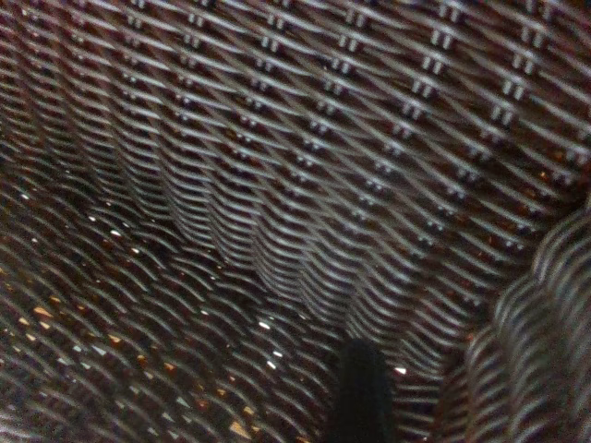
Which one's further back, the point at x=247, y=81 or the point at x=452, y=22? The point at x=247, y=81
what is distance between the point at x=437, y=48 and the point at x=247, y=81 54 mm
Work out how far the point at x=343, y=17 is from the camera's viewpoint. 141 mm
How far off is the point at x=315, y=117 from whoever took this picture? 158 mm
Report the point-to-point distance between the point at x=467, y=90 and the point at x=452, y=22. 17 mm
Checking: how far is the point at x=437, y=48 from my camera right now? 137 mm
